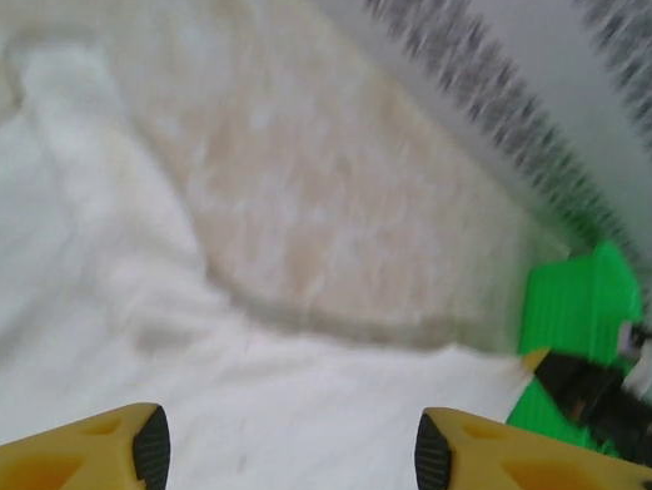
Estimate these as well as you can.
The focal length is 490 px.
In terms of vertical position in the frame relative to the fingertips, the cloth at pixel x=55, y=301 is further up.
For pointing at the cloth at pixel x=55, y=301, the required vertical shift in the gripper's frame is down.
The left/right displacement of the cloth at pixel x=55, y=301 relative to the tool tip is 12.5 centimetres left.
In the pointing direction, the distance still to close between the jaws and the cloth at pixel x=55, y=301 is 15.1 centimetres.
